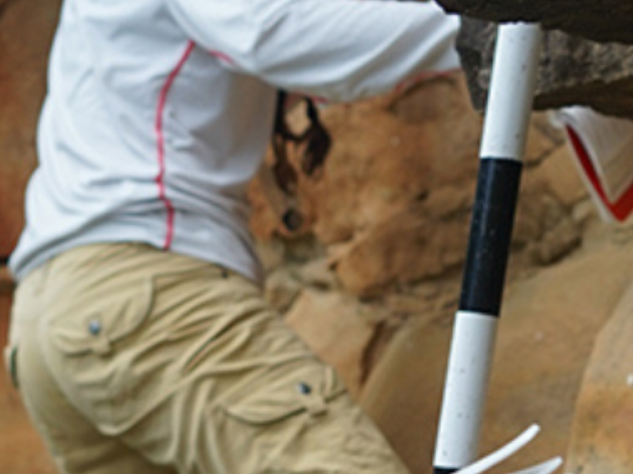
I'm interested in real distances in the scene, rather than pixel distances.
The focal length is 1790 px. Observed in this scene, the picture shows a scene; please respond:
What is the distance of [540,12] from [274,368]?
3.16 ft

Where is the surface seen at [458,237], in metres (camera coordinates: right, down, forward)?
(0.23, 0.00, 2.95)

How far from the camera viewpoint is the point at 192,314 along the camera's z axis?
93.9 inches

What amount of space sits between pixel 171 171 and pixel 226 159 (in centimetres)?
10

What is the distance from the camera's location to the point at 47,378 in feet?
8.19

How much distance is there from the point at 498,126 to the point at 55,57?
1.03m

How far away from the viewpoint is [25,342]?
250 centimetres

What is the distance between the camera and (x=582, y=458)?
2.15 m

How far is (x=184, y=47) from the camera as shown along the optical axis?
2478 mm

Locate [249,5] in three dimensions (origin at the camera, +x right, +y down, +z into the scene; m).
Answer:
(-0.08, -0.29, 2.27)

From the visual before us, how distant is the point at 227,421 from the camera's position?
2345 mm

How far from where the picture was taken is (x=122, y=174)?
246 centimetres

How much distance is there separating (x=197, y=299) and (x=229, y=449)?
8.2 inches

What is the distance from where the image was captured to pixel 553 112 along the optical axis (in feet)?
7.30

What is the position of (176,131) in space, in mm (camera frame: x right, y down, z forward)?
(-194, -146, 2482)

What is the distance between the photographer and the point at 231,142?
254cm
